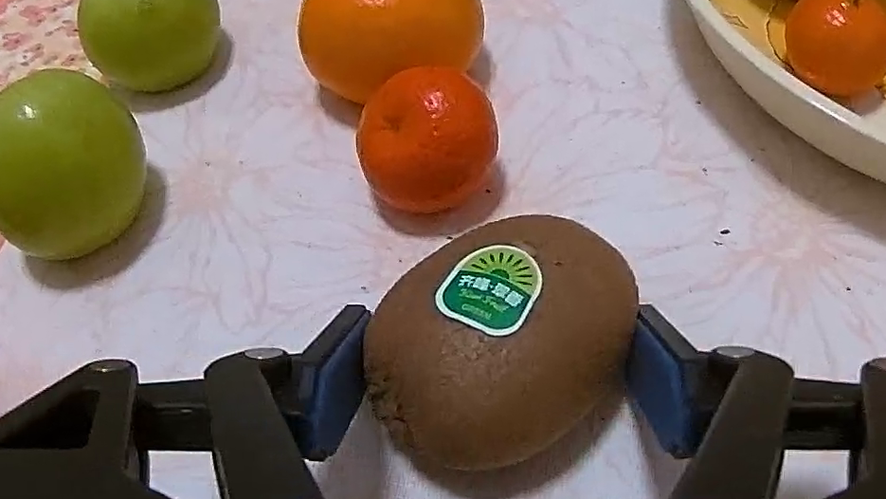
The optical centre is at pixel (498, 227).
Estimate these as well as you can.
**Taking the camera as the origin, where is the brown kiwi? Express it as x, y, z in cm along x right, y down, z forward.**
(-0.5, 4.0, 11.3)

